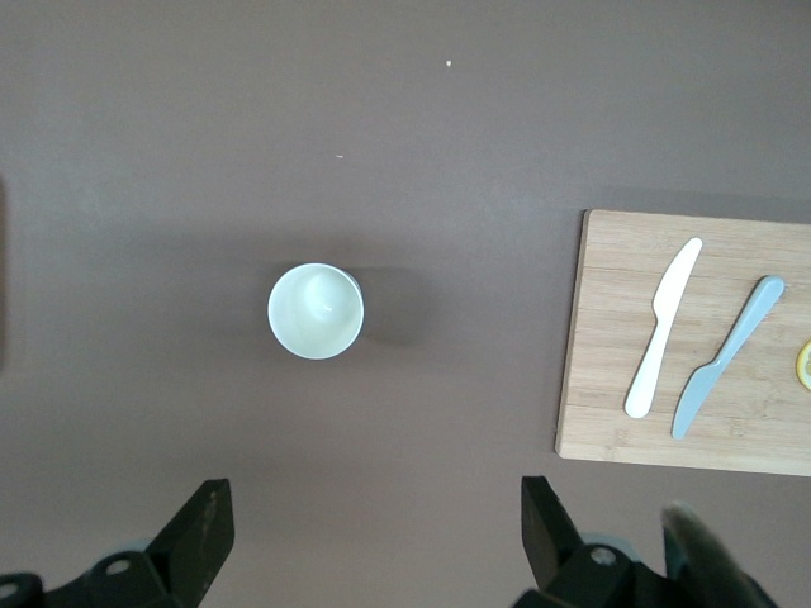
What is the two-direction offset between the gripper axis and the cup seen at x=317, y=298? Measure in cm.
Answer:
Left: 7.2cm, then up: 3.2cm.
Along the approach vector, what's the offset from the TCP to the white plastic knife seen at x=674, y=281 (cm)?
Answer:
28.1cm.
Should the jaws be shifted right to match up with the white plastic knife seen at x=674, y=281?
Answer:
Yes.
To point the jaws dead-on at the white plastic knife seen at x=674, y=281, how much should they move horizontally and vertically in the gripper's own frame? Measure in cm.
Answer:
Right: 25.4cm, then up: 4.9cm.
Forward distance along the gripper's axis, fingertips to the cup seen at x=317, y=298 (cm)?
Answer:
30.5cm.
